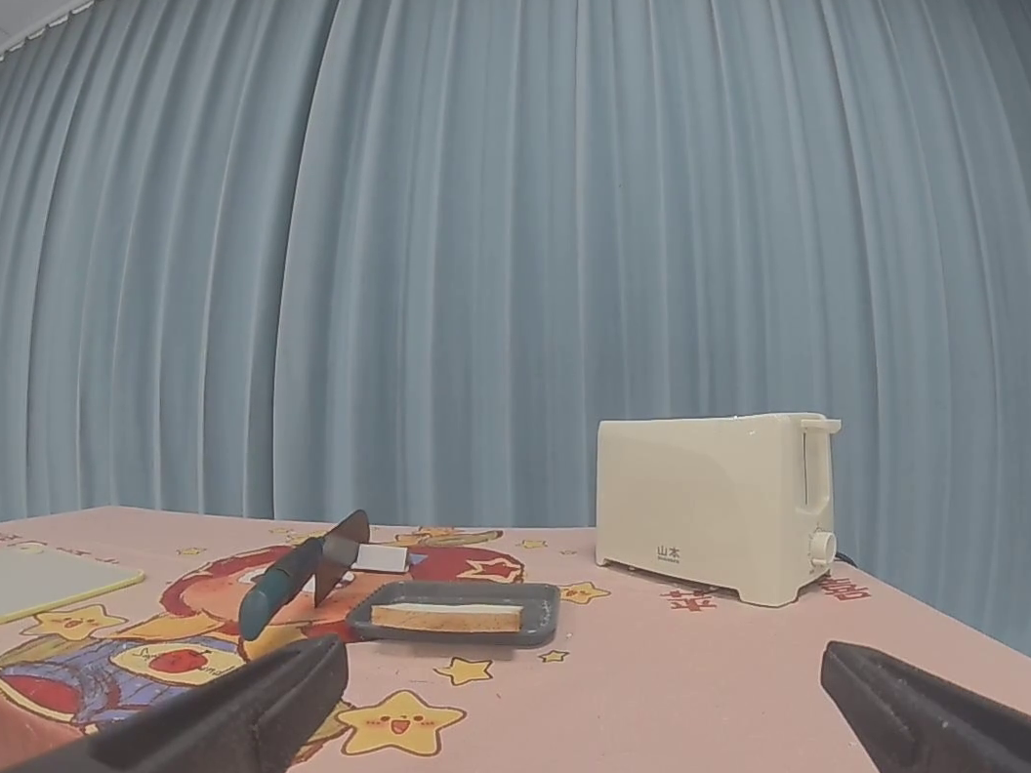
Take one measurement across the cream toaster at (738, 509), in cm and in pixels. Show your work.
Real size ≈ 24.3 cm
Endpoints: (596, 509), (834, 509)
Size in pixels = 834 - 596 = 238 px
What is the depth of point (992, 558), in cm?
123.3
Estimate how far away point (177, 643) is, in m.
0.28
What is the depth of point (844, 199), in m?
1.29
